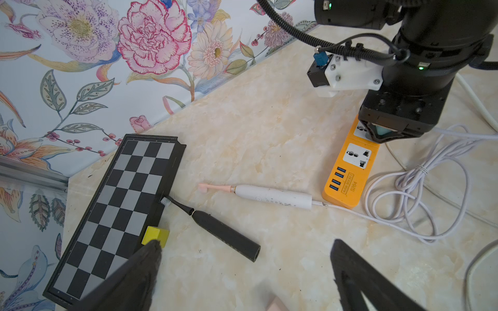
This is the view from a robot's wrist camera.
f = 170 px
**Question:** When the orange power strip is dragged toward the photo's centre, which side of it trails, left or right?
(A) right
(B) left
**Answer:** A

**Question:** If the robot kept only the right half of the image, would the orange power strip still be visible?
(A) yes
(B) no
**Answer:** A

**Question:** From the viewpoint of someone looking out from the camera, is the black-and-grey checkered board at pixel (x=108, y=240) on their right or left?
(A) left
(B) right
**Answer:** A

